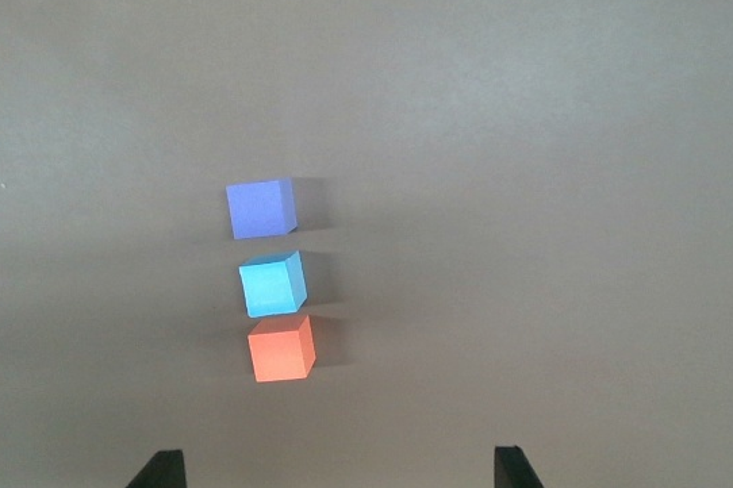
Where is the blue block near (261, 208) left-right relative to the gripper fingers, and how far in mm? -> That's 109 mm left.
Distance the end effector must still advance to draw even with the blue block near (261, 208) in mm? -> Roughly 421 mm.
To point my fingers straight at the blue block near (261, 208), up or down in my image? -> Up, in its own frame.
